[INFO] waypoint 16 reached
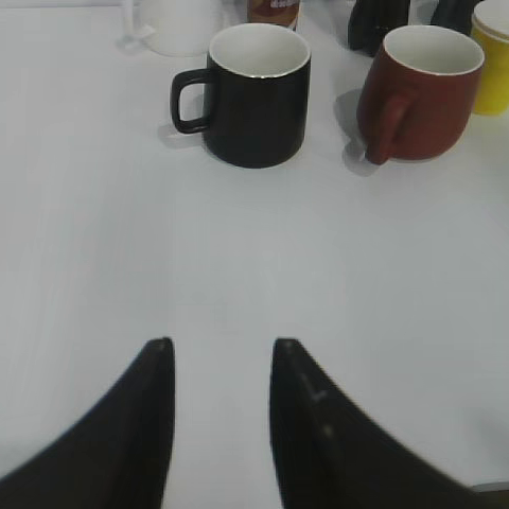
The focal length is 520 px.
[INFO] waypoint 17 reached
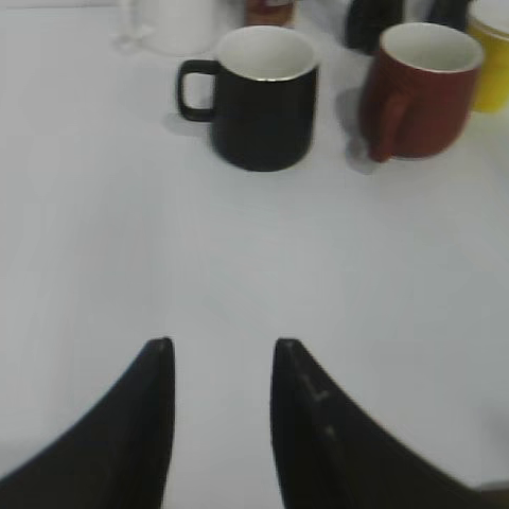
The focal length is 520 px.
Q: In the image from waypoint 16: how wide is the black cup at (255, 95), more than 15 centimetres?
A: No
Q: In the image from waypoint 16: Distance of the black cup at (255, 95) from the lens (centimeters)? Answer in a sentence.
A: I'd say 38.6 centimetres.
